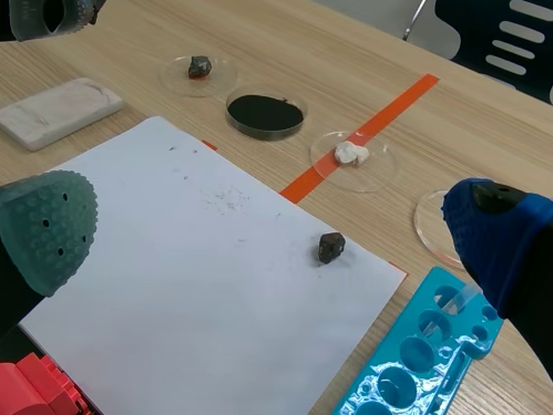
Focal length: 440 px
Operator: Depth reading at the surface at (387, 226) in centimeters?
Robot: 38.6
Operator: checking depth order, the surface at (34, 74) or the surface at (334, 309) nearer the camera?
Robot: surface at (334, 309)
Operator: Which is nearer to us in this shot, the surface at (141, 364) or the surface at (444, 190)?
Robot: surface at (141, 364)
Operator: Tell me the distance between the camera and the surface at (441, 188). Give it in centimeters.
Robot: 42.5
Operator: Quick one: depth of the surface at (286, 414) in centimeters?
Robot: 27.6
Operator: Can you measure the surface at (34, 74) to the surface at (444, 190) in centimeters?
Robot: 46.4
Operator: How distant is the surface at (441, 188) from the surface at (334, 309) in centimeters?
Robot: 18.5
